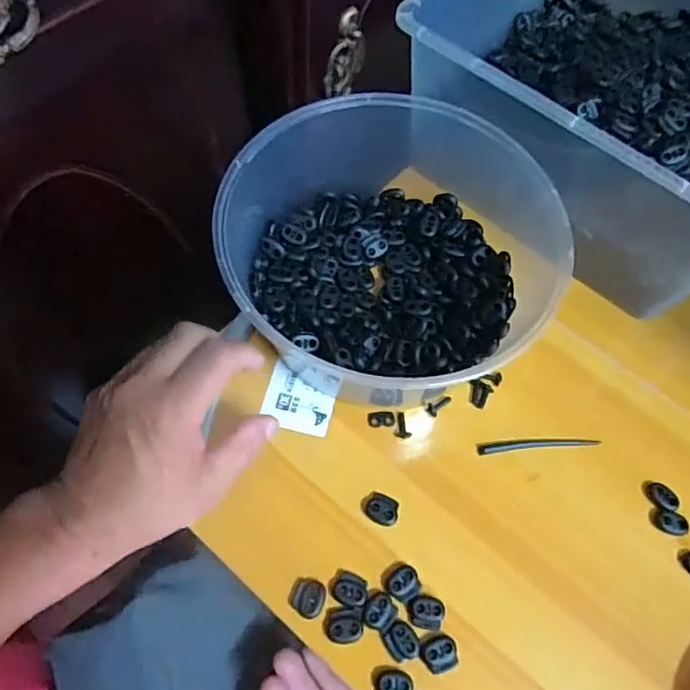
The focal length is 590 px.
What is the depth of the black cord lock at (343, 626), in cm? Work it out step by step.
Edge pixels: (324, 626), (363, 626)
True span ≈ 2.4 cm
Span in the image = 363 - 324 = 39 px
Distance = focal length * true span / span in the image = 590 * 2.4 / 39 = 36.3 cm
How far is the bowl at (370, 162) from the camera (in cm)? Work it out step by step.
Edge pixels: (212, 244), (573, 244)
True span ≈ 26.2 cm
Span in the image = 573 - 212 = 361 px
Distance = focal length * true span / span in the image = 590 * 26.2 / 361 = 42.8 cm
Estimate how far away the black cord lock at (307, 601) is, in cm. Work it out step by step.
Edge pixels: (307, 577), (307, 619)
True span ≈ 2.6 cm
Span in the image = 619 - 577 = 42 px
Distance = focal length * true span / span in the image = 590 * 2.6 / 42 = 36.5 cm
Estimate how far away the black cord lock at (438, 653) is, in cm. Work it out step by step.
Edge pixels: (438, 633), (438, 674)
True span ≈ 2.4 cm
Span in the image = 674 - 633 = 41 px
Distance = focal length * true span / span in the image = 590 * 2.4 / 41 = 34.5 cm
